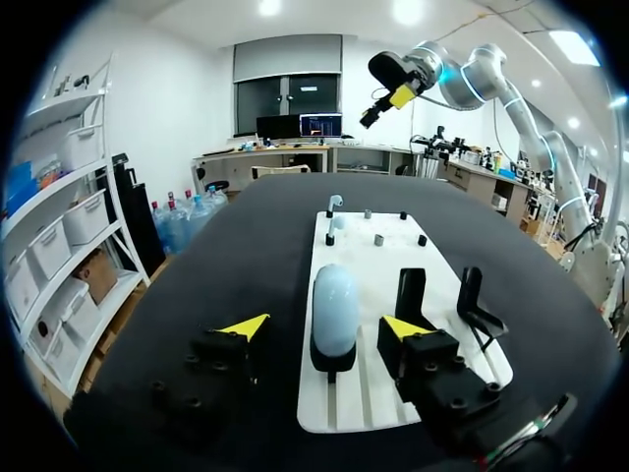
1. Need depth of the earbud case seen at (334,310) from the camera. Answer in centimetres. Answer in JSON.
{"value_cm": 9.8}
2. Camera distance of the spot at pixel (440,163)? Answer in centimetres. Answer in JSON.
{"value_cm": 190.9}
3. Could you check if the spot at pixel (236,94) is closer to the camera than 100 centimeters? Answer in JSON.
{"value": false}
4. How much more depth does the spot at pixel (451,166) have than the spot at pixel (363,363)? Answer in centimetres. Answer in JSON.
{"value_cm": 158.3}
